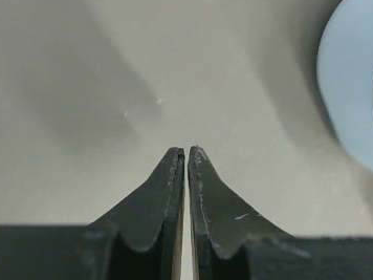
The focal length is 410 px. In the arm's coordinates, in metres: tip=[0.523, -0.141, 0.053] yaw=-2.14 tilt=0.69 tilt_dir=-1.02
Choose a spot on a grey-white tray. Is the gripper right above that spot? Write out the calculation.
Grey-white tray: at (354, 63)
Where the gripper would land: (165, 135)
Error right in the image ≈ 0.068 m
Error up in the image ≈ 0.031 m
Image right, in the arm's axes = (cos(yaw), sin(yaw)) = (cos(-2.14), sin(-2.14)) = (-0.539, -0.842)
Image up, in the arm's axes = (-sin(yaw), cos(yaw)) = (0.842, -0.539)
Move = error right · image right + error up · image up = 0.068 · (-0.539, -0.842) + 0.031 · (0.842, -0.539) = (-0.011, -0.074) m
New position = tip + move = (0.523, -0.141) + (-0.011, -0.074) = (0.512, -0.215) m
Distance to move = √((-0.011)² + (-0.074)²) = 0.075 m
Lined up (within 0.02 m)? 0.075 ≥ 0.02, so no
